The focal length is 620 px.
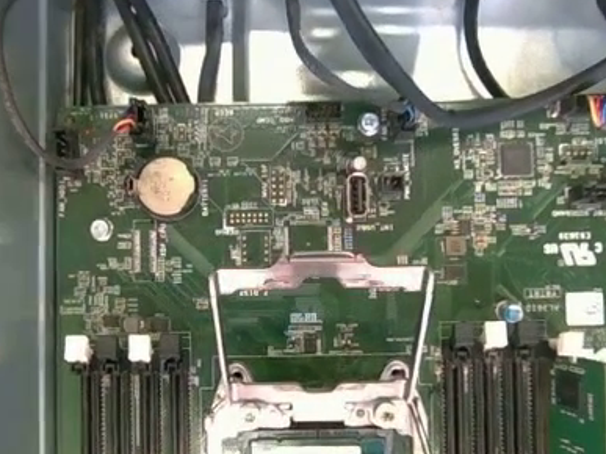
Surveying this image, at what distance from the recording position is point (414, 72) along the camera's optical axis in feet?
0.78

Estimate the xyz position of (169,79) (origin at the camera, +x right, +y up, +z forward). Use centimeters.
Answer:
(-4.9, 5.5, 23.2)

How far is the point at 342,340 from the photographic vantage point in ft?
0.70

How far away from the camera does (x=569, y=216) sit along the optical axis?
0.22 metres

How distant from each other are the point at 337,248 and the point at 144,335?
0.07 metres

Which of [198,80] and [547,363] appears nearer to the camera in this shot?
[547,363]

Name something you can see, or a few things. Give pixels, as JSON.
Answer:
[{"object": "cover", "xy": [321, 271]}]

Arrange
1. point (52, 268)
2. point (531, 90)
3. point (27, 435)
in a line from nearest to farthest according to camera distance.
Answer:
point (27, 435) < point (52, 268) < point (531, 90)

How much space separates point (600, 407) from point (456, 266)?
0.207 feet

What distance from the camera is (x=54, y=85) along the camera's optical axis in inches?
8.68

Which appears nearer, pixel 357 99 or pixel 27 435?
pixel 27 435

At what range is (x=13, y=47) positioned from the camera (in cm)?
19.2

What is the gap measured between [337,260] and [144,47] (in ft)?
0.39

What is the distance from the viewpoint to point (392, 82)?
18.3 centimetres

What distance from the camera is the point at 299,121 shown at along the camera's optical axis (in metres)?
0.22

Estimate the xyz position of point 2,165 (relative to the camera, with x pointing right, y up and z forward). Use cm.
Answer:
(-9.0, 1.8, 18.4)

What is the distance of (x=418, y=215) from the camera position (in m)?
0.22

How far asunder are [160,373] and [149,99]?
102mm
